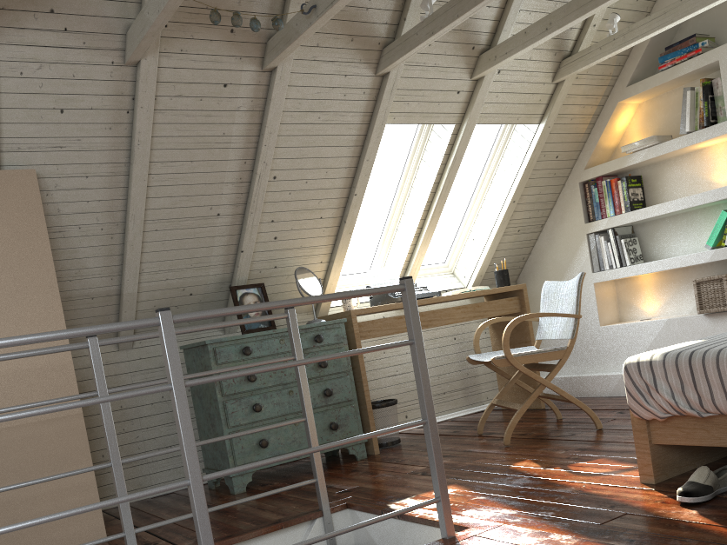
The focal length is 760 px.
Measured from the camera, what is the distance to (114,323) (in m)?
1.88

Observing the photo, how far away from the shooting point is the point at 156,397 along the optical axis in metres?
4.06

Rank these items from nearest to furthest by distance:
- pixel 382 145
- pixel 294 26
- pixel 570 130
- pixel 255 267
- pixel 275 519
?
pixel 275 519 < pixel 294 26 < pixel 255 267 < pixel 382 145 < pixel 570 130

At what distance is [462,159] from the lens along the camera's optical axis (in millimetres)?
4434

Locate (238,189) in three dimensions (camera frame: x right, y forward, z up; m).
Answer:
(-0.61, 3.82, 0.40)

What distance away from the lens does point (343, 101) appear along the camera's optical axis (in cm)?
382

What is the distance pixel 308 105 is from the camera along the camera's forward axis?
373 cm

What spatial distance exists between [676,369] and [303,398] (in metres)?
1.38

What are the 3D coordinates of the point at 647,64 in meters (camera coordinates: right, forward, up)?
(1.66, 4.67, 1.20)

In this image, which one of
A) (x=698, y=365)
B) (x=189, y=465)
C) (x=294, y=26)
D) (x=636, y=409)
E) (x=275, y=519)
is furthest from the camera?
(x=294, y=26)

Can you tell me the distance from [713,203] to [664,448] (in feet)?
7.42

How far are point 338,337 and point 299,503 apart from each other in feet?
3.61

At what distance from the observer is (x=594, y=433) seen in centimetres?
367

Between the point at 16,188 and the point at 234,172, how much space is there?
1.00 metres

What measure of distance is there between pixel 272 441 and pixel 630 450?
1.70 metres

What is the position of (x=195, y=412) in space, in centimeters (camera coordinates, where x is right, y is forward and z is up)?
(-88, 395, -73)

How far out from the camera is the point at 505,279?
4875 mm

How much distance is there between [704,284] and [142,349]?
3.12 metres

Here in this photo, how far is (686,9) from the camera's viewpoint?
3.76m

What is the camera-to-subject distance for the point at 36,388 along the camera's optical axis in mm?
3011

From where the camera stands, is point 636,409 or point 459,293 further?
point 459,293

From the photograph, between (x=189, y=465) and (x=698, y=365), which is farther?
(x=698, y=365)

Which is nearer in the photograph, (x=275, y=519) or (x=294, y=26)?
(x=275, y=519)
